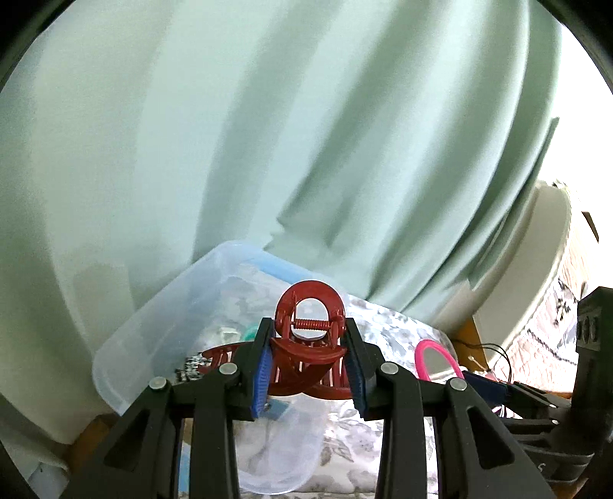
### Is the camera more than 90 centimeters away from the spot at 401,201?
No.

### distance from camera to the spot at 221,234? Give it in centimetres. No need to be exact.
About 47 centimeters.

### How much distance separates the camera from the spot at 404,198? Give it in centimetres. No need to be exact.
About 48 centimeters.

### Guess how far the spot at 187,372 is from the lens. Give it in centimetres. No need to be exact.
About 24 centimeters.

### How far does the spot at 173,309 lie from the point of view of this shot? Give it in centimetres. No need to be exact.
About 25 centimeters.

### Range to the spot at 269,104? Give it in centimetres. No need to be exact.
About 33 centimeters.

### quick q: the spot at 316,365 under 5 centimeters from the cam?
No.

